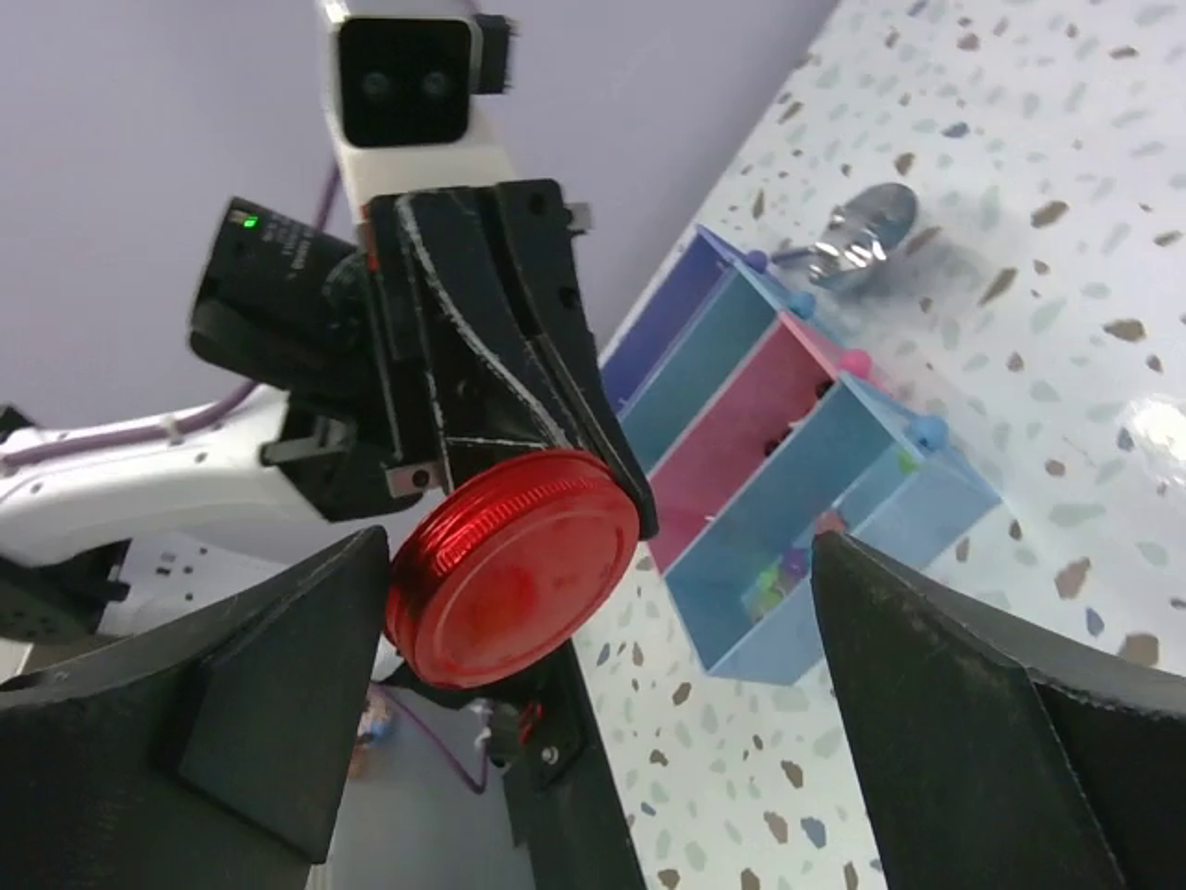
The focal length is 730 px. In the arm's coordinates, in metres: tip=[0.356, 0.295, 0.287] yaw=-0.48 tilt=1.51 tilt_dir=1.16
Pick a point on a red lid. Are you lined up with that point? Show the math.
Red lid: at (508, 566)
Going straight down, the gripper lands at: (600, 543)
Gap right in the picture ≈ -0.013 m
Gap up in the picture ≈ -0.003 m
Picture right, in the arm's axes = (cos(yaw), sin(yaw)) = (cos(-0.48), sin(-0.48)) = (0.887, -0.462)
Picture up, in the arm's axes = (-sin(yaw), cos(yaw)) = (0.462, 0.887)
Move = gap right * picture right + gap up * picture up = -0.013 * (0.887, -0.462) + (-0.003) * (0.462, 0.887) = (-0.013, 0.003) m
Goal = tip + move = (0.356, 0.295) + (-0.013, 0.003) = (0.343, 0.298) m
Distance to move = sqrt((-0.013)^2 + 0.003^2) = 0.013 m
Lined up (within 0.02 m)? 0.013 < 0.02, so yes
